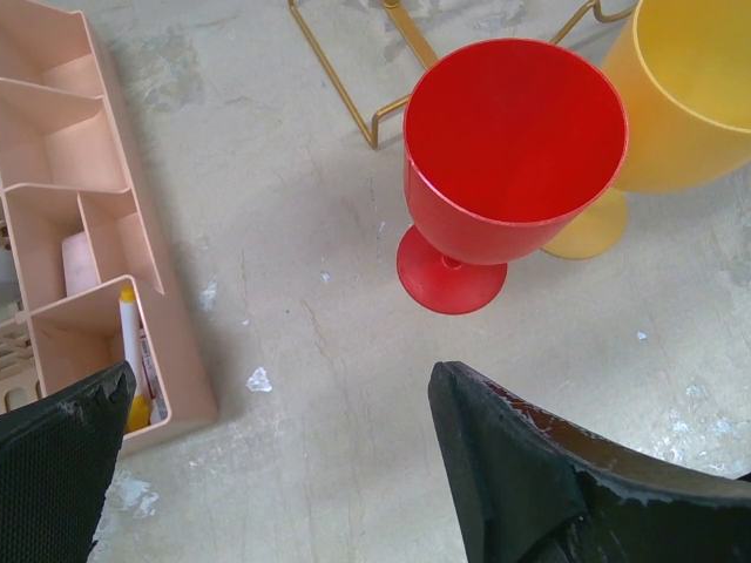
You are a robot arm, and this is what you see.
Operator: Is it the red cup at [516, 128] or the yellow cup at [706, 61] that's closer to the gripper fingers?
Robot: red cup
